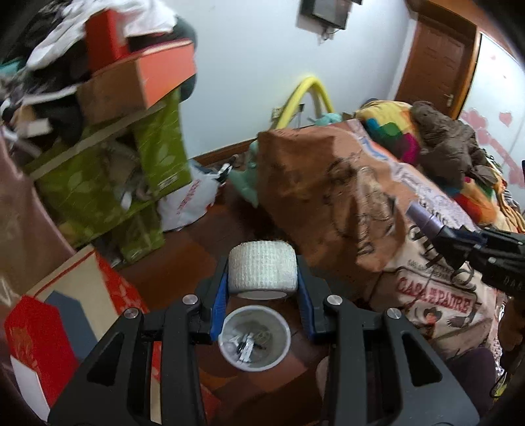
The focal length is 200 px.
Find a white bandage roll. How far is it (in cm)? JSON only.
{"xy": [262, 270], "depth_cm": 9.1}
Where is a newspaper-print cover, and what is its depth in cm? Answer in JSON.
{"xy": [377, 213], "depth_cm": 39.3}
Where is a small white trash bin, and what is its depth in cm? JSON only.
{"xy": [255, 340], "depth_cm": 56.5}
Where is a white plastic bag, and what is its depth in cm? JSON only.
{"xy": [190, 203], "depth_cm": 81.1}
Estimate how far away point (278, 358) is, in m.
0.415
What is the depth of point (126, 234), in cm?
59.0
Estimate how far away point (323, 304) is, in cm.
7.5
